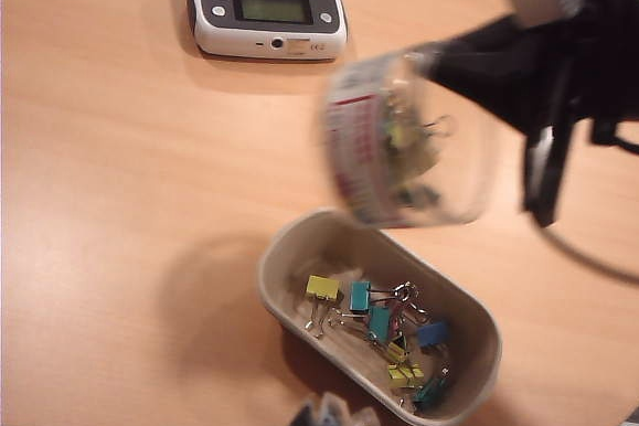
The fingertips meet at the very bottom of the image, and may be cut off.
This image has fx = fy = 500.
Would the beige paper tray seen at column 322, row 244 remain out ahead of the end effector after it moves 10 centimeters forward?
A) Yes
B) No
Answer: A
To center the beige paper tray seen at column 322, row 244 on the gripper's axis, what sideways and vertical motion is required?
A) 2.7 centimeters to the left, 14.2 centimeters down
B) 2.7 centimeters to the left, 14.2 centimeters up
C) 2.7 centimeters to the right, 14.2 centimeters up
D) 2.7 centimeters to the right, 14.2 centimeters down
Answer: A
